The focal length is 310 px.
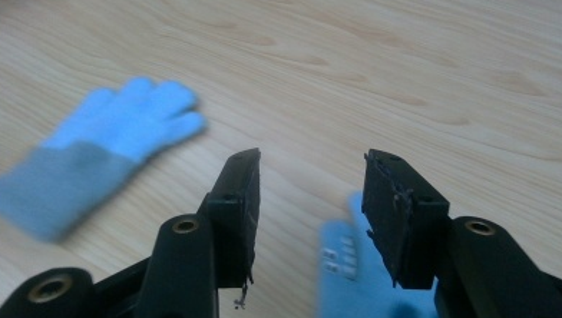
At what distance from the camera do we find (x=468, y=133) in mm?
221

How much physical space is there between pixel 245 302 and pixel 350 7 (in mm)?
278

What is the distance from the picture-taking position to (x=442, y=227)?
7.2 centimetres

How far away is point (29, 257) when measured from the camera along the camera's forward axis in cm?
16.7

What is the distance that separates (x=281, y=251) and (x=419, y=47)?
0.216 meters

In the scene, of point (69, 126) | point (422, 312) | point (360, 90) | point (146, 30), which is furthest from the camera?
point (146, 30)

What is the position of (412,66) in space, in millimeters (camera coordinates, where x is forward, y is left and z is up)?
(259, -109, 77)

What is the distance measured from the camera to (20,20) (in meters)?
0.276

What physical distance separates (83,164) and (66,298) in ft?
0.502

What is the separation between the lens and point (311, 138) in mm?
215

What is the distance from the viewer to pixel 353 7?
30.3 centimetres

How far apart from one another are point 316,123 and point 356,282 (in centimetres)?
11.1

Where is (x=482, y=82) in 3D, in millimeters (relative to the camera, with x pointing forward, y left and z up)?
(251, -163, 62)

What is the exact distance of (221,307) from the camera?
0.156 metres

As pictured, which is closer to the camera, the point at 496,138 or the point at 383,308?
the point at 383,308

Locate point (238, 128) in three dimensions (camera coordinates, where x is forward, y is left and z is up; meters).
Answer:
(0.218, 0.030, 0.022)

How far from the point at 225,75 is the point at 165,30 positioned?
80mm

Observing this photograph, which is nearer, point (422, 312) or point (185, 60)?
point (422, 312)

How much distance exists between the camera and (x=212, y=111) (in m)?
0.226

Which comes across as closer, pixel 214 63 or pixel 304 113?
pixel 304 113

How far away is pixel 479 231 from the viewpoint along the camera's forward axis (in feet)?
0.222

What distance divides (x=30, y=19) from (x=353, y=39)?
0.289 m

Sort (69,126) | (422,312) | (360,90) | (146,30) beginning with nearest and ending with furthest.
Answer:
(422,312)
(69,126)
(360,90)
(146,30)
